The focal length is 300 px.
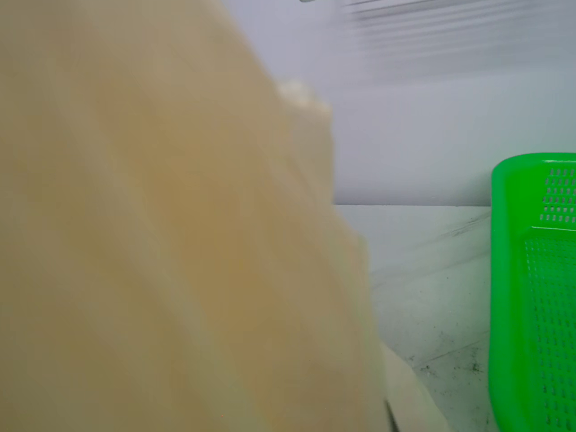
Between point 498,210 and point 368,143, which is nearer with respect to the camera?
point 498,210

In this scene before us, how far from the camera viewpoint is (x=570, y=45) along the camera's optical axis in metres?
0.310

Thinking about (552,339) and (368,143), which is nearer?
(552,339)

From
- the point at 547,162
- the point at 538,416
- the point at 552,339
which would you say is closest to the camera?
the point at 538,416

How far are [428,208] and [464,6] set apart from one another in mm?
278

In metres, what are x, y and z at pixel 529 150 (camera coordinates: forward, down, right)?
(0.393, -0.091, 0.362)

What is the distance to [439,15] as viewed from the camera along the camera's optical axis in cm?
35.2

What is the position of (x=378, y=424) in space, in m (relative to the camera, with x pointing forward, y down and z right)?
(0.068, 0.043, 0.020)

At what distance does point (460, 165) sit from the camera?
0.448 meters

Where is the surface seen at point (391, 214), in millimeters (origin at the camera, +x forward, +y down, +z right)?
(491, -3, 177)

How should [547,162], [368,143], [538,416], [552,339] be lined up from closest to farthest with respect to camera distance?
[538,416]
[552,339]
[547,162]
[368,143]

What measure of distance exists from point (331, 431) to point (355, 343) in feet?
0.070

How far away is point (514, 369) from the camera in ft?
0.591

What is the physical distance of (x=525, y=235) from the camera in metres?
0.368

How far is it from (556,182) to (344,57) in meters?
0.338

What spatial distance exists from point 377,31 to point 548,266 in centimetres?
36.5

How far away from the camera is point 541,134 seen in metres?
0.376

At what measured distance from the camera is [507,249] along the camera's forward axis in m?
0.251

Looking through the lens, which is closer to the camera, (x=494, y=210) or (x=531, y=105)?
(x=494, y=210)

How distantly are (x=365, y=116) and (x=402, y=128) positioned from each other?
0.062 meters

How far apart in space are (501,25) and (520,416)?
40.1cm

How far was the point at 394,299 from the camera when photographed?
362 millimetres

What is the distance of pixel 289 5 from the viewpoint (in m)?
0.425
